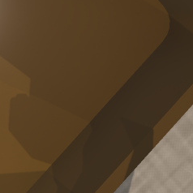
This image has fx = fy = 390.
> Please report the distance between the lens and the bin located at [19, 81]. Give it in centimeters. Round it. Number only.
22
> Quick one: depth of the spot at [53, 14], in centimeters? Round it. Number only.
22
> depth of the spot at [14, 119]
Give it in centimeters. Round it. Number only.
22
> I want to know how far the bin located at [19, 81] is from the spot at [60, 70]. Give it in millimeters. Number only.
24
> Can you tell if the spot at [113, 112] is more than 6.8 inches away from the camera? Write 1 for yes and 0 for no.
1
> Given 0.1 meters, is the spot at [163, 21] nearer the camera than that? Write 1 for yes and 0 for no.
0
